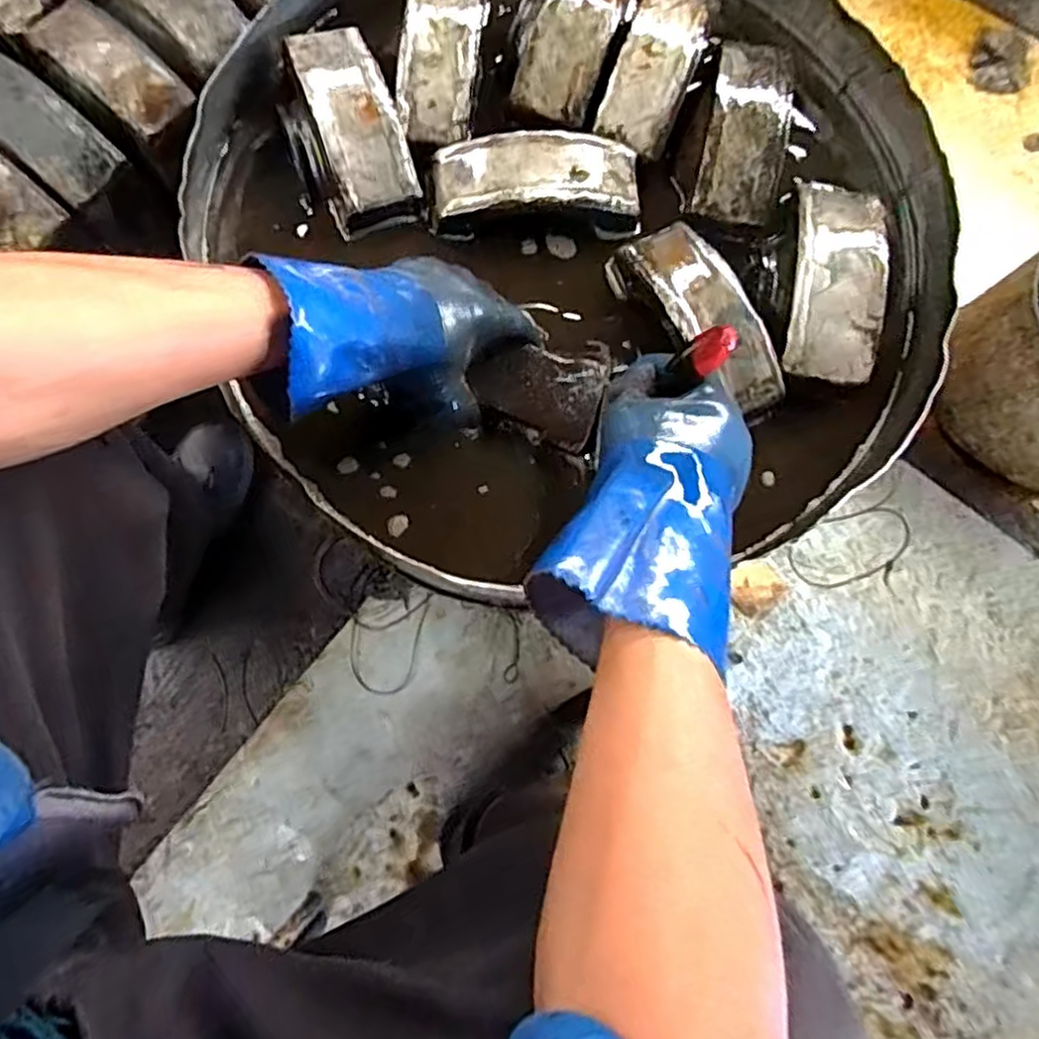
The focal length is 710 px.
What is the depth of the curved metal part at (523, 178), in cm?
55.9
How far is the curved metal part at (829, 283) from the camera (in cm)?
53.1
